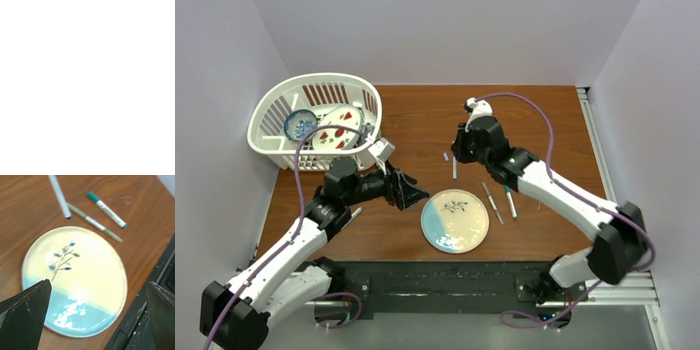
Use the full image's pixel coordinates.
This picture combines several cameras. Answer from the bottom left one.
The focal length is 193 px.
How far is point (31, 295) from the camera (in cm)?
10.8
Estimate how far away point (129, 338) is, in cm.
38.3
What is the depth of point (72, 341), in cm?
32.3
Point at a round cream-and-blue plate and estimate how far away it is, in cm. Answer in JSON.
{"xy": [95, 316], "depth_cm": 35.1}
